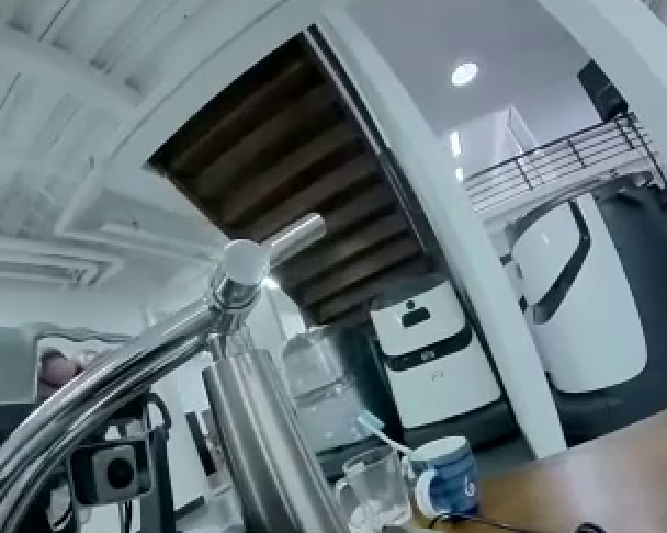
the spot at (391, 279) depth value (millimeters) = 2926
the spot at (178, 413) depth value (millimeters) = 2766
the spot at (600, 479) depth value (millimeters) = 270
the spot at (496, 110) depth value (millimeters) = 6308
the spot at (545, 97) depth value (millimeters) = 5806
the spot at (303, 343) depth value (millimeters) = 2268
